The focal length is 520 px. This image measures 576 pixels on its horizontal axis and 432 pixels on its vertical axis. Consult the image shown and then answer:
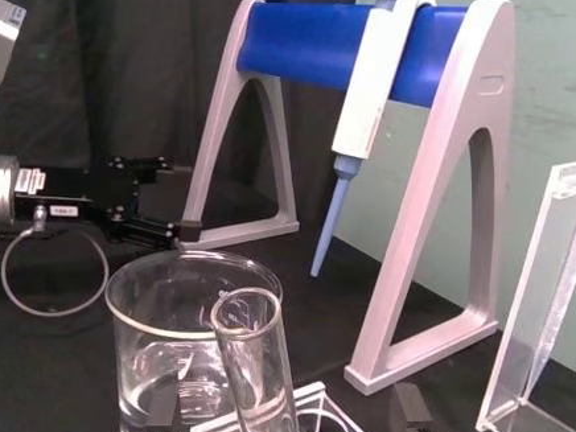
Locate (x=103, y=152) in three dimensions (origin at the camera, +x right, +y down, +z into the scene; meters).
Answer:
(-0.318, -0.110, 0.879)

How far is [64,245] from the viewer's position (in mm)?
573

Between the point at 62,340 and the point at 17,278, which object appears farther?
the point at 17,278

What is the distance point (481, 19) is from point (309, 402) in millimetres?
255

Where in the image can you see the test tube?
(260, 389)

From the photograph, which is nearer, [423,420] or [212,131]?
[423,420]

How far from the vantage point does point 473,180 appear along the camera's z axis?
416 millimetres

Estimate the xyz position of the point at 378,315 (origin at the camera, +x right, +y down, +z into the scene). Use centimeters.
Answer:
(6.6, 7.3, 38.5)

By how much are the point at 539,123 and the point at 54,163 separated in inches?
28.89

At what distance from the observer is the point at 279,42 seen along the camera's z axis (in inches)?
19.72

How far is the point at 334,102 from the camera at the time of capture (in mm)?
1011

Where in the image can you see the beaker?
(180,336)

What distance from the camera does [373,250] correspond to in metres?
1.064

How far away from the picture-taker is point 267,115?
60.9 centimetres

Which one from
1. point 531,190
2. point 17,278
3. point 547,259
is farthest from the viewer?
point 531,190

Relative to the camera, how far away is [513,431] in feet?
1.187

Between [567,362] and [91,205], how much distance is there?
0.701 metres

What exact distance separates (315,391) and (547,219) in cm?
16.8

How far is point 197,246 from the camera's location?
0.596 meters
